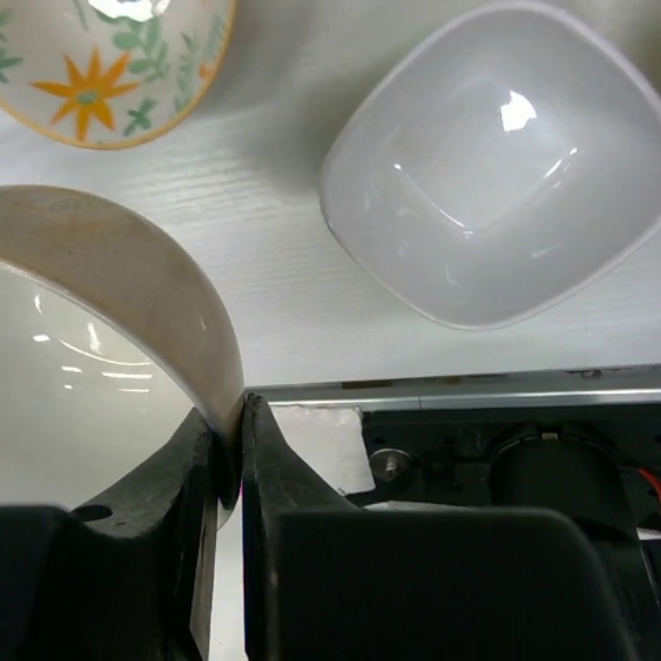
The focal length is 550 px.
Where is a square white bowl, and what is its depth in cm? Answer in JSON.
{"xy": [506, 179], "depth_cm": 21.7}
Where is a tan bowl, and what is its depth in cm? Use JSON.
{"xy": [17, 344], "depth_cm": 18.3}
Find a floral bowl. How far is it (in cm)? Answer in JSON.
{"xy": [84, 55], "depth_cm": 22.2}
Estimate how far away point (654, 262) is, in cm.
22.8
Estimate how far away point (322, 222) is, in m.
0.259
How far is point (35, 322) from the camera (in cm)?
18.4
